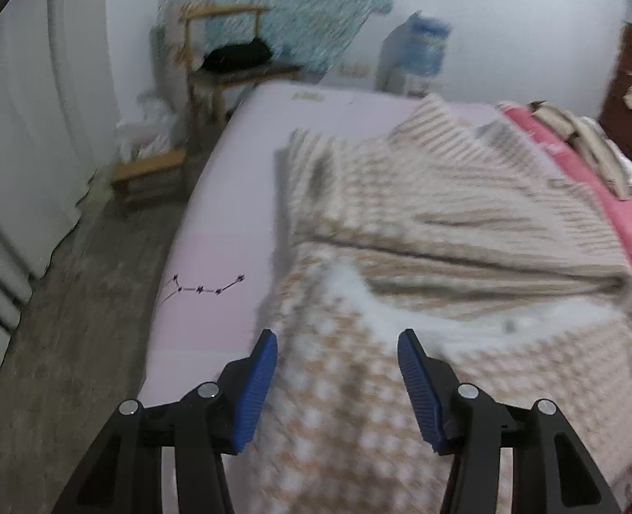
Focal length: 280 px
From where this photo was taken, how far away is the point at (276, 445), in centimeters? ~10.7 cm.
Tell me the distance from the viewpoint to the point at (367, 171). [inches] ~9.0 in.
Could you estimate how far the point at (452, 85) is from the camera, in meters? ~1.363 m.
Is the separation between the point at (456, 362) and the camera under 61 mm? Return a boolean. False
